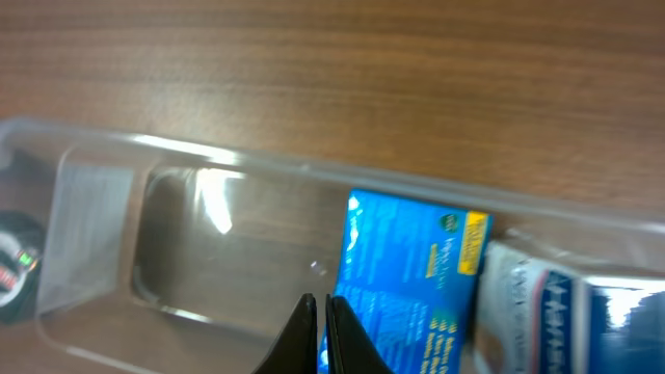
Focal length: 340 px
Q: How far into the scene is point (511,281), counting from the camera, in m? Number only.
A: 0.159
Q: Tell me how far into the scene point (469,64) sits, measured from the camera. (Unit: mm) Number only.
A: 225
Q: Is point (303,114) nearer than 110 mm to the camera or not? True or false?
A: False.
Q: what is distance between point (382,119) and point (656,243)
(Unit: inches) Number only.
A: 7.3
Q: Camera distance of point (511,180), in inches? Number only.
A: 8.6
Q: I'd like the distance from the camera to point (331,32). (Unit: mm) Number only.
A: 241
